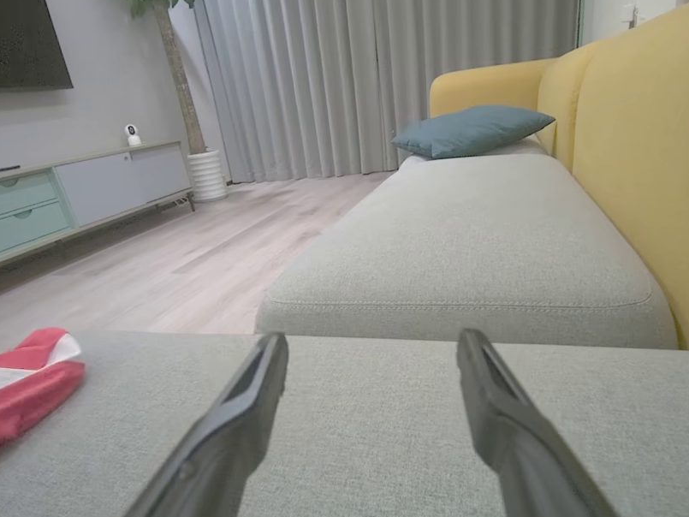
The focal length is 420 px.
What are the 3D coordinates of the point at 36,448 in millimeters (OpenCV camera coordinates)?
(-222, 136, 295)

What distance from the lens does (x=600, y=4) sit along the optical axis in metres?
2.360

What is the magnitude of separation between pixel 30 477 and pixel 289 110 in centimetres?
387.9

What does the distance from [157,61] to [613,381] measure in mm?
3877

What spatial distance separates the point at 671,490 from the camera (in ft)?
0.592

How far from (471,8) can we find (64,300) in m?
3.202

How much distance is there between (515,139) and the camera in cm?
156.3

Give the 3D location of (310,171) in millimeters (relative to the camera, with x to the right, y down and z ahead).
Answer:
(-307, -783, 3998)

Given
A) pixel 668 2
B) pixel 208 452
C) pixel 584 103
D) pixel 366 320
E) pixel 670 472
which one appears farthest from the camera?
pixel 668 2

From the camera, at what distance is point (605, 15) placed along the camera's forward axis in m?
2.238

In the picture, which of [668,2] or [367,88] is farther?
[367,88]

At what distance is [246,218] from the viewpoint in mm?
2740

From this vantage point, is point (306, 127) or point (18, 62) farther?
point (306, 127)

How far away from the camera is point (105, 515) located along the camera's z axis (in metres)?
0.224

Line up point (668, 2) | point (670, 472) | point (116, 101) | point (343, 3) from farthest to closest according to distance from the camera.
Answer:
point (343, 3) → point (116, 101) → point (668, 2) → point (670, 472)

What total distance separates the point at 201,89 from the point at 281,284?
12.207 ft

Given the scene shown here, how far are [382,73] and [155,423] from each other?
11.911 ft

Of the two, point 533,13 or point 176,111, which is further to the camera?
point 176,111

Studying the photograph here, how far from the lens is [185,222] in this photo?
9.448ft

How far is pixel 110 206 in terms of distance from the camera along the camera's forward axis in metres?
2.508

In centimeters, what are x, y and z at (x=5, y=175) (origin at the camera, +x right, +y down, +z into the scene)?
(-152.5, -37.3, 199.2)

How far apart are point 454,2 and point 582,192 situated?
2.894 m

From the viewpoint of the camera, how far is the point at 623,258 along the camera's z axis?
0.547 meters
